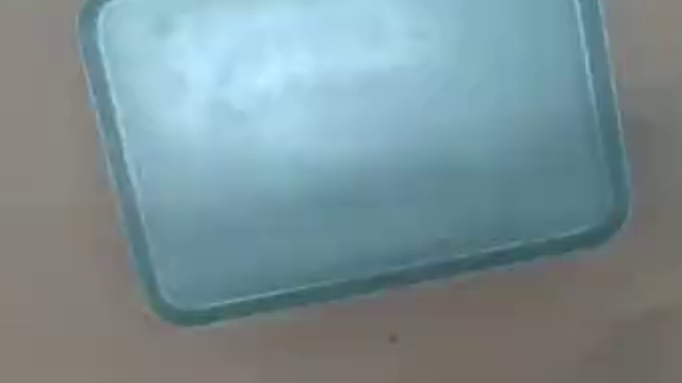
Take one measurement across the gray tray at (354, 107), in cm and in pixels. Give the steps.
True size: about 35.3 cm
Edges: (110, 167), (606, 52)
Size in pixels = sqrt((606 - 110)^2 + (167 - 52)^2) = 509 px
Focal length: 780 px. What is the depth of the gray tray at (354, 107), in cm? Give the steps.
Depth = focal length * true size / size in pixels = 780 * 35.3 / 509 = 54.1 cm
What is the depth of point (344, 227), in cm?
55.3
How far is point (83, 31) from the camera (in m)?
0.545
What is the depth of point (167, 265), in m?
0.565
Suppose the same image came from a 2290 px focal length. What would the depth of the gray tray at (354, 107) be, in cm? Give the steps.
Depth = focal length * true size / size in pixels = 2290 * 35.3 / 509 = 158.8 cm
